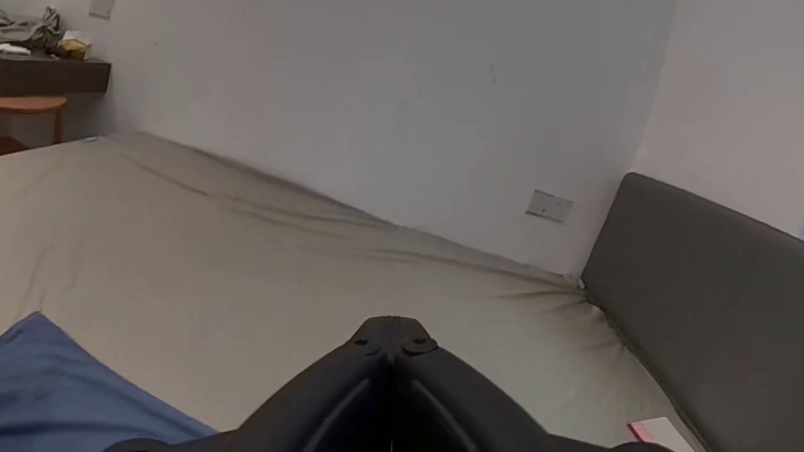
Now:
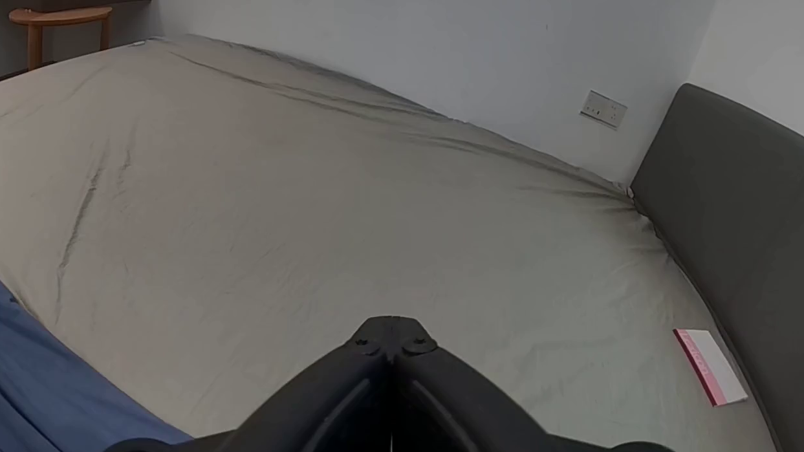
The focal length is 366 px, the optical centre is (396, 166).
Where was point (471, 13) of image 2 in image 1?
[415, 121]
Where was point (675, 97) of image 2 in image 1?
[620, 187]
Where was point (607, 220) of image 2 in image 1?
[556, 318]
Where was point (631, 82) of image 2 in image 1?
[575, 177]
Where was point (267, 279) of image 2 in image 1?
[211, 414]
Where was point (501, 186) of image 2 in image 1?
[446, 298]
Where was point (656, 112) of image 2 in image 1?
[602, 202]
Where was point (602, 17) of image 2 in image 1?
[544, 117]
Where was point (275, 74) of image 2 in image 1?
[222, 183]
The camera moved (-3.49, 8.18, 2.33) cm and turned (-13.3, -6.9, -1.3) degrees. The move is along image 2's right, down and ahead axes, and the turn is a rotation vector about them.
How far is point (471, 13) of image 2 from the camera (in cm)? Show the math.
In image 1: (415, 121)
Lens distortion: too large to triangulate
Depth ~ 121.2 cm
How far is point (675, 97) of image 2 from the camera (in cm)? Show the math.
In image 1: (620, 187)
Lens distortion: too large to triangulate
Depth ~ 112.9 cm
